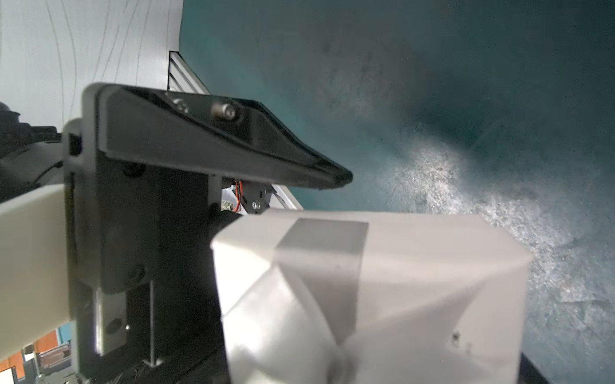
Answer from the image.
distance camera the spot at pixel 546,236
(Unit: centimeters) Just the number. 17.6
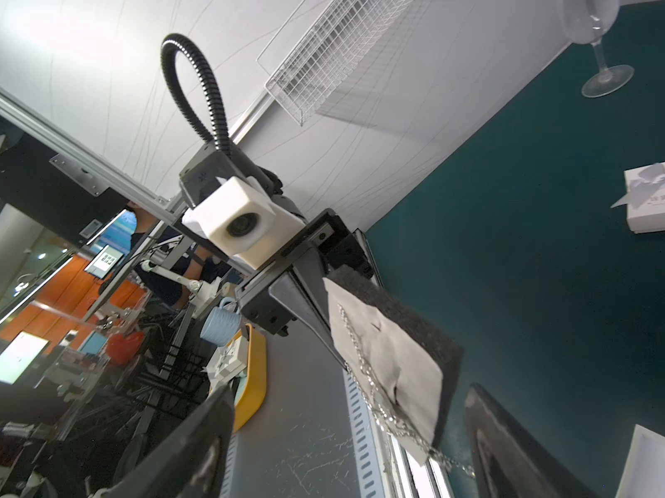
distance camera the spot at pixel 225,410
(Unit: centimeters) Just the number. 9.5
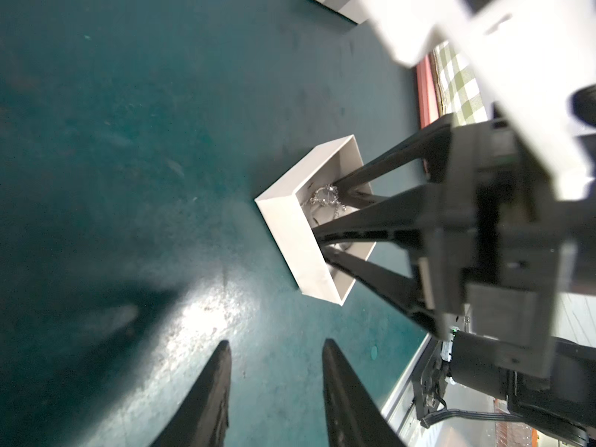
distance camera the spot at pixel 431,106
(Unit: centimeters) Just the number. 34.7
